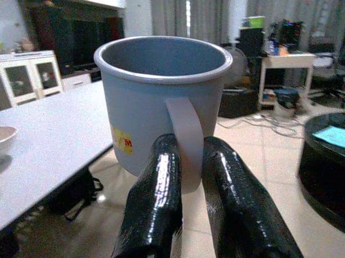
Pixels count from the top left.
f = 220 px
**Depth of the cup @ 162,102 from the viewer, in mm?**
approximately 105 mm

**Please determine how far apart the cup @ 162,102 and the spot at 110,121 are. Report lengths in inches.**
approximately 2.0 in

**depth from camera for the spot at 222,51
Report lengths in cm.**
approximately 13.5 cm

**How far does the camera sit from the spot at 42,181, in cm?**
approximately 39.1 cm

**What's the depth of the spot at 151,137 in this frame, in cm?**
approximately 11.9 cm

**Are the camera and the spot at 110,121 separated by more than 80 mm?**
yes

